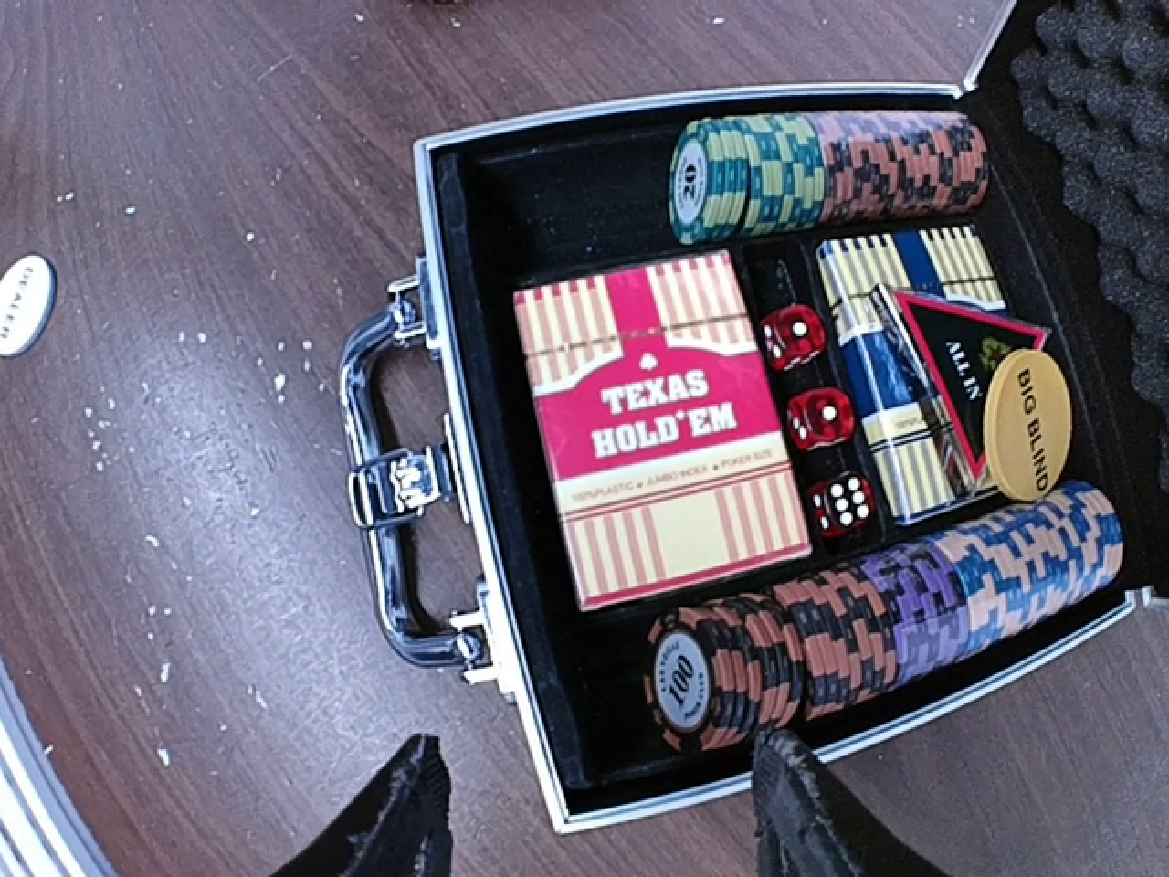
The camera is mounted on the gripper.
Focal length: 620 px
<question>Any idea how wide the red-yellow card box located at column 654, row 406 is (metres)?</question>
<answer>0.065m.</answer>
